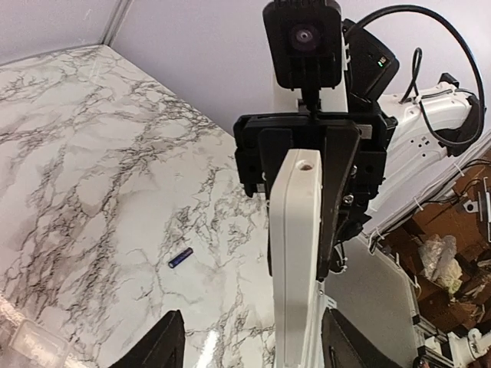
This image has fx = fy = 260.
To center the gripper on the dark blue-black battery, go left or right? left
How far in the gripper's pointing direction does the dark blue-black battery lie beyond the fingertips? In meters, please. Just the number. 0.190
